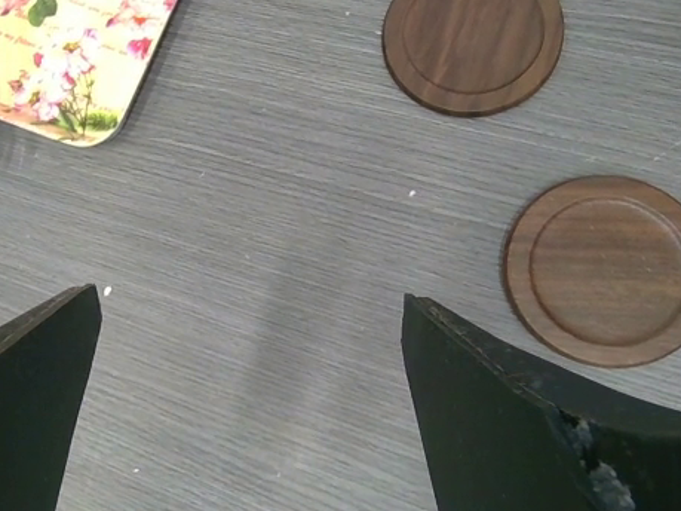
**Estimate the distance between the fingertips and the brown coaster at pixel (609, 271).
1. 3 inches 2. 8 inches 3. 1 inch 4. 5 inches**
2

